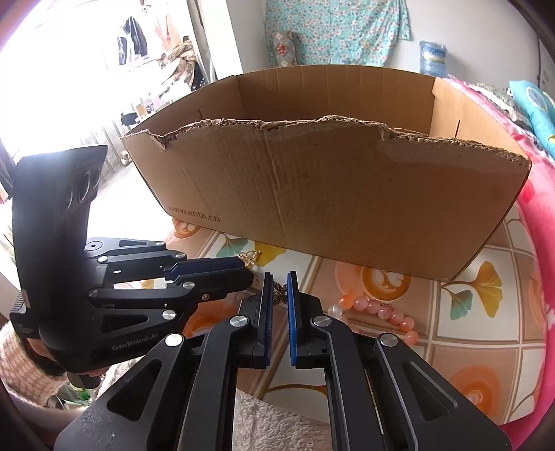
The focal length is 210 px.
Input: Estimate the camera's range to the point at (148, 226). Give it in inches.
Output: approx. 8.9 inches
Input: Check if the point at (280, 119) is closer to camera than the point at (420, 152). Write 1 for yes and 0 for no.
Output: 0
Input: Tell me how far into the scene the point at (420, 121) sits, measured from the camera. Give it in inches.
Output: approx. 8.5 inches
